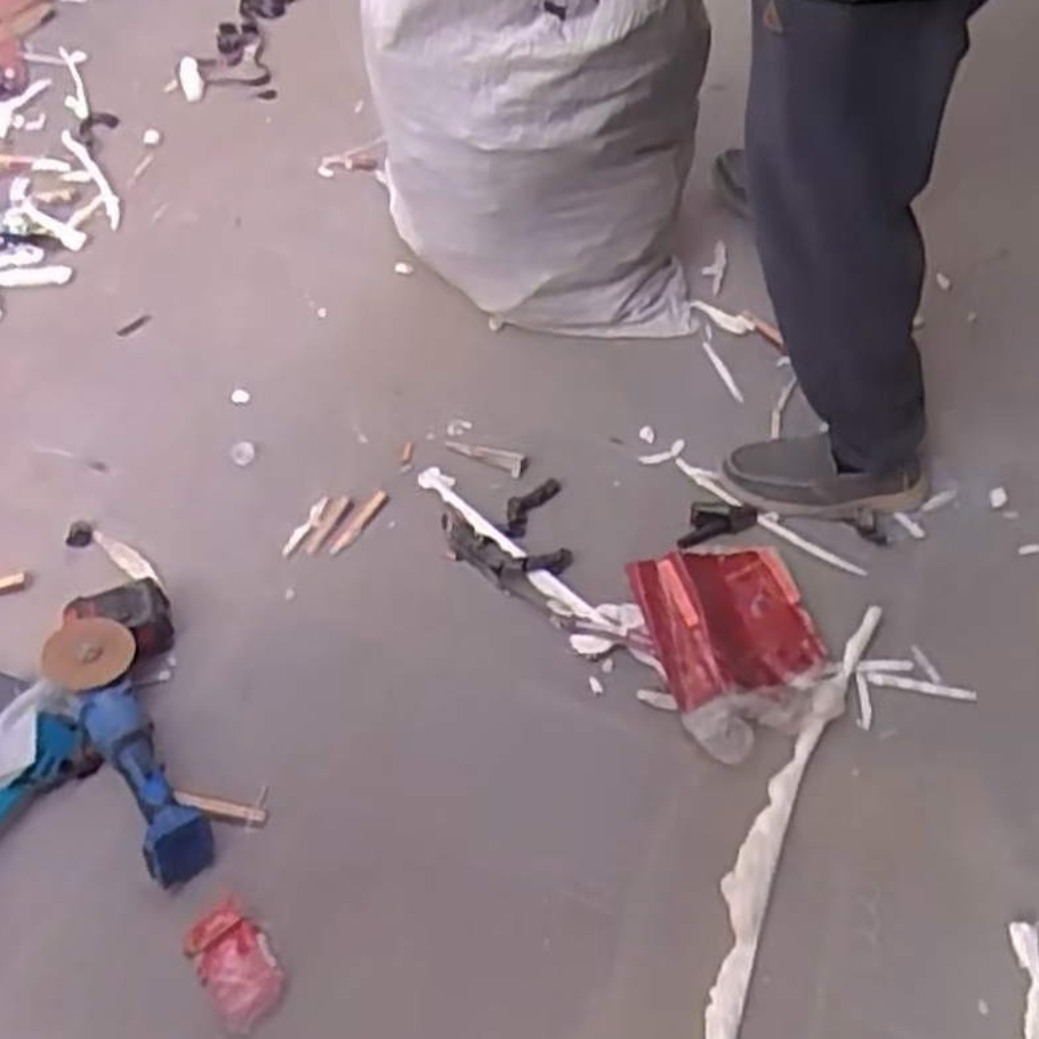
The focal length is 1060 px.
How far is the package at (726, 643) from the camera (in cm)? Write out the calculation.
Opposite edges: (664, 554), (746, 757)
Actual span ~ 28.0 cm
Span in pixels = sqrt((746 - 664)**2 + (757 - 554)**2) = 219 px
Distance from the camera = focal length * actual span / span in pixels = 1060 * 28.0 / 219 = 135.5 cm
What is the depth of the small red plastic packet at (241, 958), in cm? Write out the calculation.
Opposite edges: (206, 912), (266, 1017)
Actual span ~ 12.8 cm
Span in pixels = sqrt((266 - 206)**2 + (1017 - 912)**2) = 121 px
Distance from the camera = focal length * actual span / span in pixels = 1060 * 12.8 / 121 = 112.1 cm
